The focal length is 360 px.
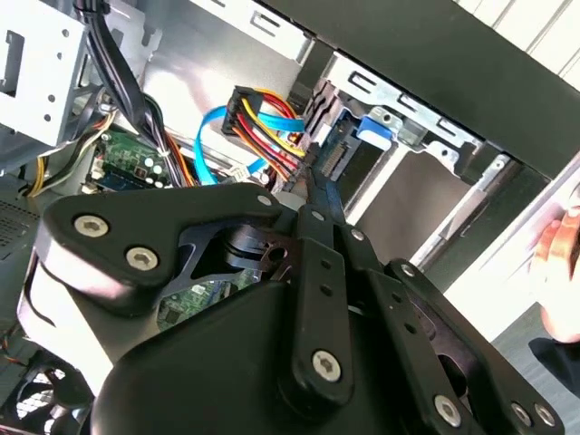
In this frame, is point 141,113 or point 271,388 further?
point 141,113

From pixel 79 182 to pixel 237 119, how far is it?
0.258 metres

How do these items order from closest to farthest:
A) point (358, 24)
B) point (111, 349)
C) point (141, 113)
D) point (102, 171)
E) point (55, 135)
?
point (111, 349) < point (358, 24) < point (55, 135) < point (141, 113) < point (102, 171)

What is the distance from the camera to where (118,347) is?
0.064 m

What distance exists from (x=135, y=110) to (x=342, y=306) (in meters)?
0.188

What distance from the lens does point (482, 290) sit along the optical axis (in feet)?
1.390

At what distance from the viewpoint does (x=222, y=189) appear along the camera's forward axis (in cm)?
10.7

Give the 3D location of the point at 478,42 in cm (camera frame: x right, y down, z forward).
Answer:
(7.6, -6.9, 14.2)

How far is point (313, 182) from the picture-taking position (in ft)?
0.488

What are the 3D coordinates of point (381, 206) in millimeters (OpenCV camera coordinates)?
(82, -8, 314)

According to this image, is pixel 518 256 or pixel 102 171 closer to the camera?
pixel 102 171

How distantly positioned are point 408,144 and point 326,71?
0.059 m

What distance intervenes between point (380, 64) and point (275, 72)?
0.591 feet

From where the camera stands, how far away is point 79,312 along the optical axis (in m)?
0.066

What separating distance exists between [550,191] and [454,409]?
1.265 feet

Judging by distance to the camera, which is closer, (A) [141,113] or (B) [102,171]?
(A) [141,113]

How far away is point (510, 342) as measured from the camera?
1.646 m

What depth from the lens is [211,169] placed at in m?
0.346

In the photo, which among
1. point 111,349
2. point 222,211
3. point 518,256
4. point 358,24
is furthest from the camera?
point 518,256

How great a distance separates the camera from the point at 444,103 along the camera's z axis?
0.504 feet

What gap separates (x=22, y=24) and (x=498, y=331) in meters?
0.540

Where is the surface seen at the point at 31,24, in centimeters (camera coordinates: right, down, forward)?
(-10.8, -8.0, 14.8)

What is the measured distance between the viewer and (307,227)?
0.112m
